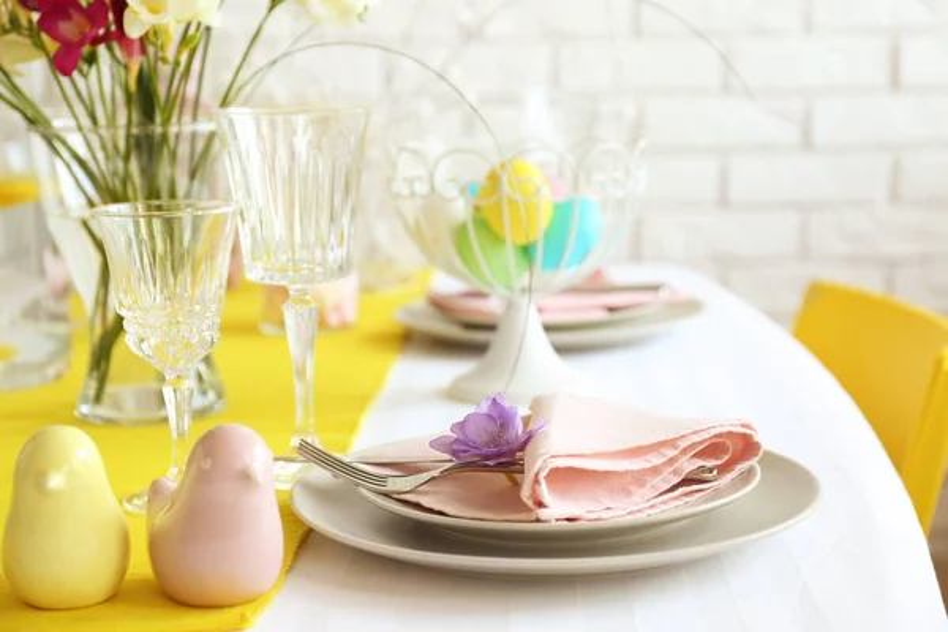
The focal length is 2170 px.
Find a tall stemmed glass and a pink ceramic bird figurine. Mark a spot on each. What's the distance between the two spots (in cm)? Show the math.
Tall stemmed glass: at (294, 221), depth ≈ 122.6 cm
Pink ceramic bird figurine: at (218, 522), depth ≈ 99.9 cm
Offset in the image plane ≈ 14.9 cm
Depth offset = 122.6 - 99.9 = 22.7 cm
Total distance = √(offset in the image plane² + depth offset²) = √(14.9² + 22.7²) = 27.2 cm
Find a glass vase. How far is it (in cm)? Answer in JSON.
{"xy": [82, 252], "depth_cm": 145.4}
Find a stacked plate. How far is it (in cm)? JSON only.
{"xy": [563, 542], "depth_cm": 105.0}
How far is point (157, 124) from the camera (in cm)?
137.4
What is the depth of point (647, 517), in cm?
102.6
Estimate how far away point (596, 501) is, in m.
1.047
